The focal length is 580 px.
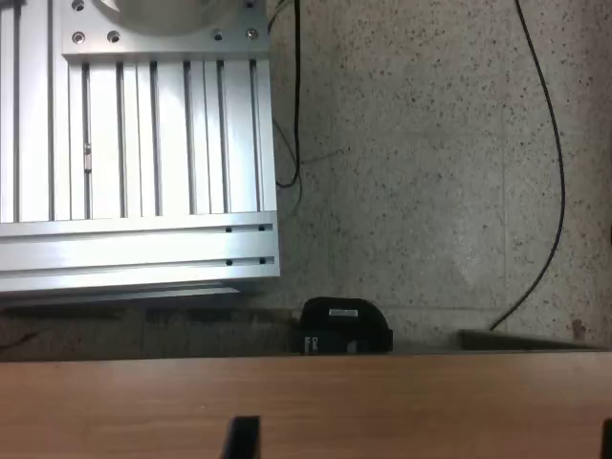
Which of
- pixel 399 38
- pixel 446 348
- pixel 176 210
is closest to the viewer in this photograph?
pixel 176 210

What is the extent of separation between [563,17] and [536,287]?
2.189 feet

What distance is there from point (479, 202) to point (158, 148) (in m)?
0.978

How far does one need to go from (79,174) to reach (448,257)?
971mm

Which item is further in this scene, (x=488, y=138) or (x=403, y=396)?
(x=488, y=138)

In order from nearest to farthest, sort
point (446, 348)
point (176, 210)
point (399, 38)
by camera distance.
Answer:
point (176, 210), point (446, 348), point (399, 38)

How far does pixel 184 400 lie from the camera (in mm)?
559

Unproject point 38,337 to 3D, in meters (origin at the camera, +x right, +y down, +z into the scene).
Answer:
(-0.561, 0.223, 1.244)

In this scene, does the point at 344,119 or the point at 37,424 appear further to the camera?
the point at 344,119

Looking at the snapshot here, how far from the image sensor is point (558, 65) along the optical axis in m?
1.432

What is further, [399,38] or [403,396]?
[399,38]

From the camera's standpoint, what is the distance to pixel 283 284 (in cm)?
130.1

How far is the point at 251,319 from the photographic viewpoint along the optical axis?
1.286 meters

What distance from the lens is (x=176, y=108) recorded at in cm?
55.7

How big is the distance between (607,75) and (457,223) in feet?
1.758

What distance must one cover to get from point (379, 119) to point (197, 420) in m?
0.963

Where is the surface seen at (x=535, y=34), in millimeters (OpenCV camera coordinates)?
(558, -478, 1435)

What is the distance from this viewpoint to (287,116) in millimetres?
1351

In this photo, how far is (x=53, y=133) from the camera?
54.0 centimetres

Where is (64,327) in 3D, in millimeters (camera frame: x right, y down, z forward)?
(-510, 204, 1251)

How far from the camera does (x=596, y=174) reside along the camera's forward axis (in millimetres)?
1405

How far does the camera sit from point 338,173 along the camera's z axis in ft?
4.406

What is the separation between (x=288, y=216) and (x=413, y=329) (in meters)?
0.379
